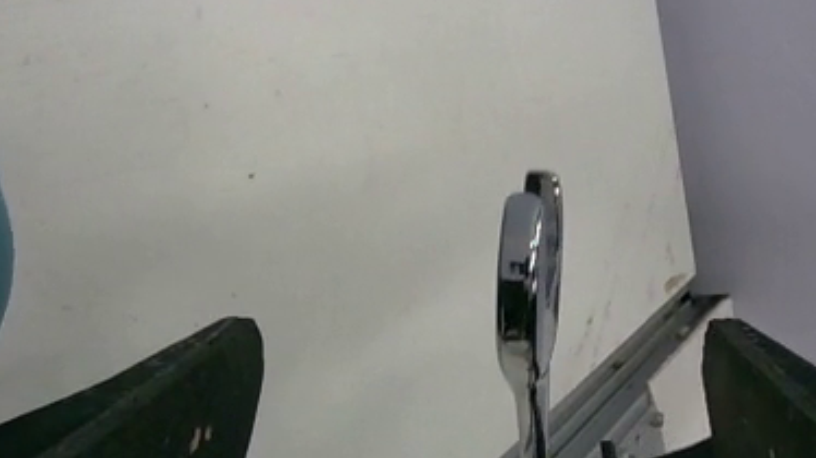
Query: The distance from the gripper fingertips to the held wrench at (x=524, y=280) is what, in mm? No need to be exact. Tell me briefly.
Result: That's about 13 mm.
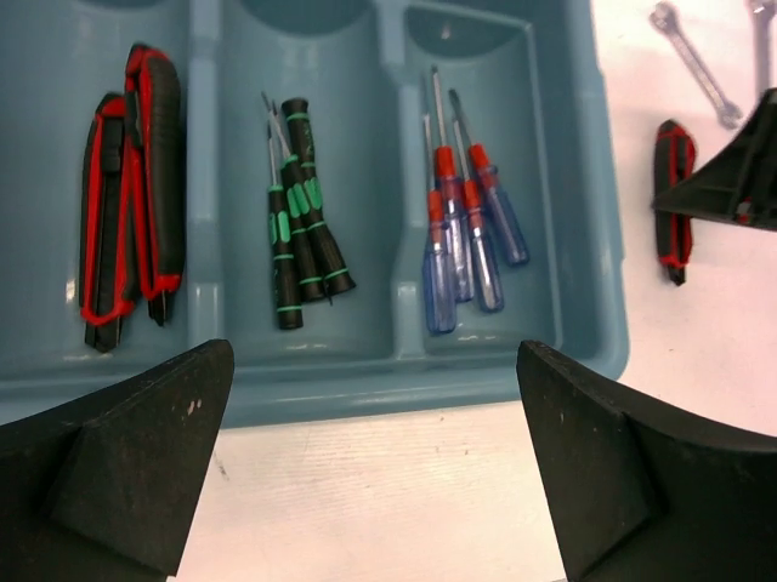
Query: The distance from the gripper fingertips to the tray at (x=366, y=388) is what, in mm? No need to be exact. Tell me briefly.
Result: That's about 102 mm.
